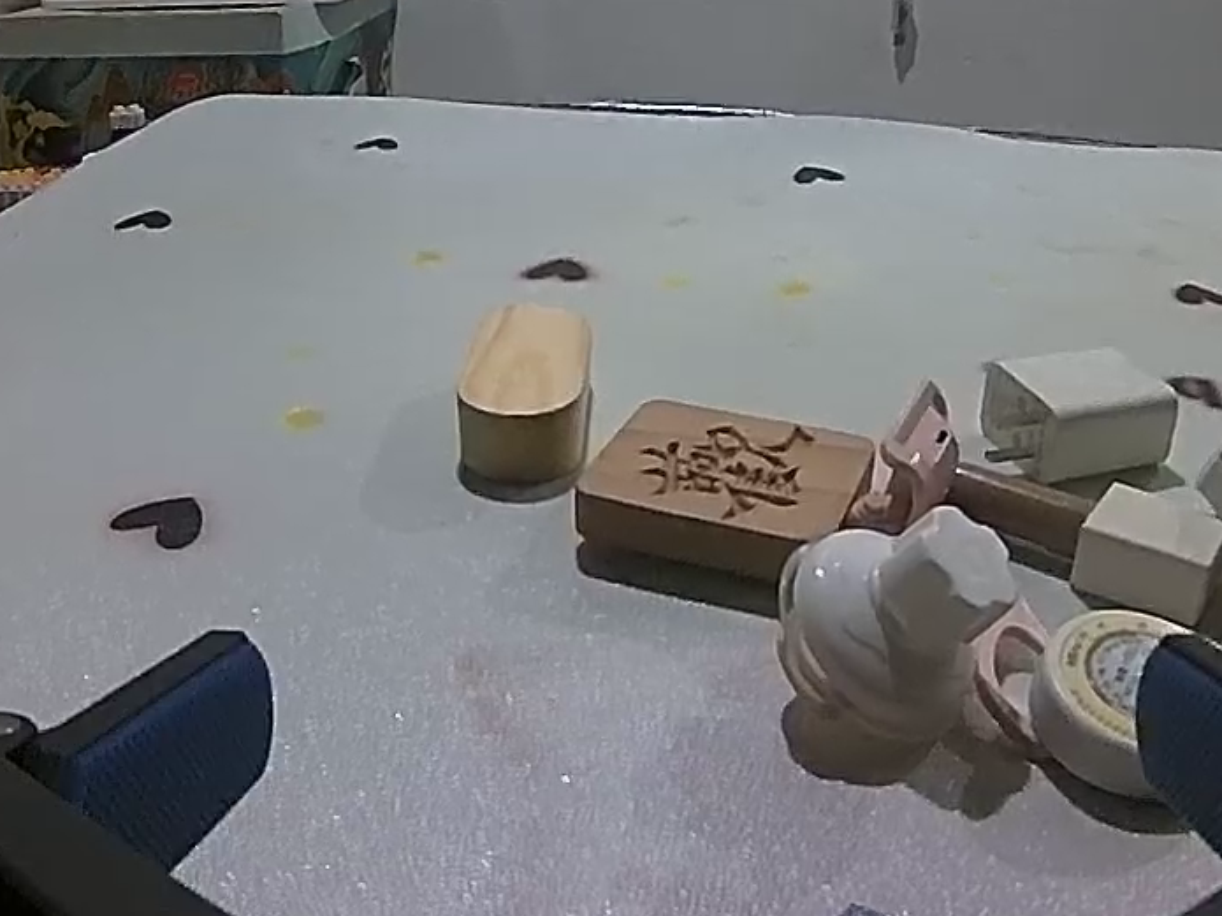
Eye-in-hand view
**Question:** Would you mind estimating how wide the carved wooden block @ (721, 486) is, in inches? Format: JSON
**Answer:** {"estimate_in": 3.0}

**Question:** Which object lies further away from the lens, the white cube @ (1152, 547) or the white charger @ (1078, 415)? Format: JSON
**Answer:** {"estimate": "white charger"}

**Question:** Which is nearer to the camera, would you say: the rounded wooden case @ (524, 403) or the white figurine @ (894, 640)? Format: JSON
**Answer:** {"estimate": "white figurine"}

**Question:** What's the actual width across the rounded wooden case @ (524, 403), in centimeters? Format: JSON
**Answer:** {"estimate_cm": 4.1}

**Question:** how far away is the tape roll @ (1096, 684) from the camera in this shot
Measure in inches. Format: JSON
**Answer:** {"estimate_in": 11.3}

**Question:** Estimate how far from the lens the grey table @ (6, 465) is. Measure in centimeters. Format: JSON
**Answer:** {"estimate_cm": 38.4}

